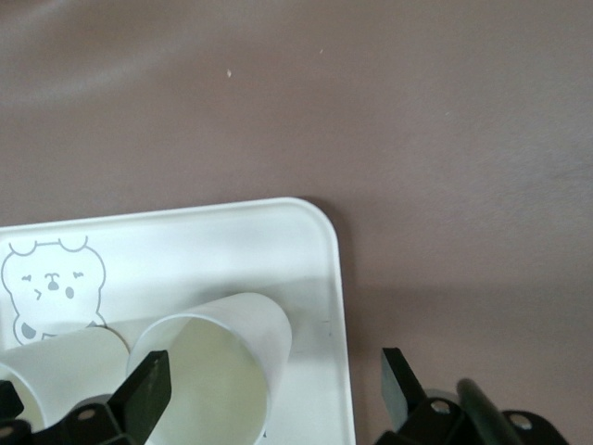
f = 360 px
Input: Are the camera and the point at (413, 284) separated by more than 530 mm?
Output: Nope
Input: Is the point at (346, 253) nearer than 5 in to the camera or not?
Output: Nope
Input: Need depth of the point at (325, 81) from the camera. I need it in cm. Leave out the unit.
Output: 23.2
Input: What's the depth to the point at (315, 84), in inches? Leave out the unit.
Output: 9.2
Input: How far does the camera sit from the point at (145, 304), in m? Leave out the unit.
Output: 0.271
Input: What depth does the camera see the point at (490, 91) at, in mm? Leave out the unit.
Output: 210
